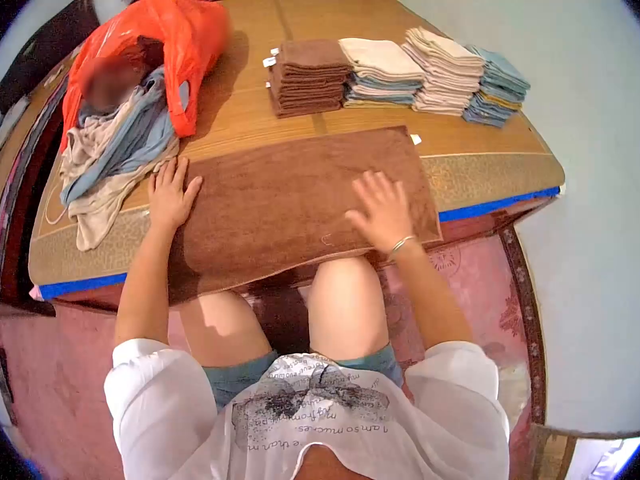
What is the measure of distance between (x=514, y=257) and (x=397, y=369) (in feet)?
2.833

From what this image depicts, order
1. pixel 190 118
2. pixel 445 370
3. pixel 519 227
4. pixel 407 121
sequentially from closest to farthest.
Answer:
pixel 445 370 < pixel 190 118 < pixel 407 121 < pixel 519 227

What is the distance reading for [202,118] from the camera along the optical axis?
459 millimetres

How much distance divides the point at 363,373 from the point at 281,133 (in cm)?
49.0

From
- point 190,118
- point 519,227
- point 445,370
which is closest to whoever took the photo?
point 445,370

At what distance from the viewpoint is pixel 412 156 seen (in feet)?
1.572

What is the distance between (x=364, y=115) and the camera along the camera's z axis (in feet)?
1.652

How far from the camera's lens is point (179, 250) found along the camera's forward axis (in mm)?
391

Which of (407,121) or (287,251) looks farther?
(407,121)

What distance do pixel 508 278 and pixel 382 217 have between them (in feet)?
3.007

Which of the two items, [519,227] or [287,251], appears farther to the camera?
[519,227]

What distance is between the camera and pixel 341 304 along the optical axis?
439 millimetres

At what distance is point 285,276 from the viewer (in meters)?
0.832

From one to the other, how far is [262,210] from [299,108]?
241 millimetres

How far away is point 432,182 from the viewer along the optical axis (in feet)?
1.545

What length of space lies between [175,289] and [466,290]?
1012 millimetres

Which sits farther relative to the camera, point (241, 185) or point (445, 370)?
point (241, 185)

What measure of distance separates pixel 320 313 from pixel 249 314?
0.457 feet

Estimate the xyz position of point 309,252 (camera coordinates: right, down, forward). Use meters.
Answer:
(-0.018, 0.023, 0.433)

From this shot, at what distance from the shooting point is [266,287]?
2.701 ft

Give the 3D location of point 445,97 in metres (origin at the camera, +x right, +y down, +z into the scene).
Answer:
(0.325, -0.366, 0.494)

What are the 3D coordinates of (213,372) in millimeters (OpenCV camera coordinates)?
(-198, 246, 375)

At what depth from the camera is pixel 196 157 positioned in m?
0.432
